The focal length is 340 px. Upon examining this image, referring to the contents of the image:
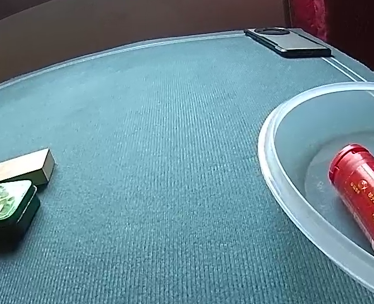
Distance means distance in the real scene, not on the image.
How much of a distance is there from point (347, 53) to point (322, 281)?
48.3cm

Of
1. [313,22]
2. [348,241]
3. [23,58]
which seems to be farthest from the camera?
[23,58]

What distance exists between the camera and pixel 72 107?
374mm

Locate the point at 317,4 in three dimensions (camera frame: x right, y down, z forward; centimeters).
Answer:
(20.9, -26.0, 51.4)

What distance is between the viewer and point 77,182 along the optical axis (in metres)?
0.24

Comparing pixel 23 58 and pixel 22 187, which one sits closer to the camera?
pixel 22 187

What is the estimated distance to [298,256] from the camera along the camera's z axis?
16.5 cm

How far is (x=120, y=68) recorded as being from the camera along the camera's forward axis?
0.47m

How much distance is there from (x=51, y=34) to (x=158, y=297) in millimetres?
721

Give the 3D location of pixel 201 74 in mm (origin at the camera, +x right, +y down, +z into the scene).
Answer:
(16, -93, 401)

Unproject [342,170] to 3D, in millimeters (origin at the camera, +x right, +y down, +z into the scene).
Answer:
(86, 7, 179)

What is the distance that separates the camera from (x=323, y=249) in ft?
0.42

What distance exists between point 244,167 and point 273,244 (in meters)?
0.07

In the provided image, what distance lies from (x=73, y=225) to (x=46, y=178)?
0.06 meters

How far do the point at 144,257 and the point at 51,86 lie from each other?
372 mm

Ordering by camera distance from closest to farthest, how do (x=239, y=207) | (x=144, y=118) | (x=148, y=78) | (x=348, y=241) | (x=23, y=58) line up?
(x=348, y=241) → (x=239, y=207) → (x=144, y=118) → (x=148, y=78) → (x=23, y=58)

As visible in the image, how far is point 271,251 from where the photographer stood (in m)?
0.17

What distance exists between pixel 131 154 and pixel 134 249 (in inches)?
3.93

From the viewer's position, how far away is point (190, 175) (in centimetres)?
23.4

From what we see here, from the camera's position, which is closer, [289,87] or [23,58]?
[289,87]

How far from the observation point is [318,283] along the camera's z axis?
0.489 ft

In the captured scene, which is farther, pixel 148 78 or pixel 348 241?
pixel 148 78

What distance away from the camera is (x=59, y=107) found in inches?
15.20
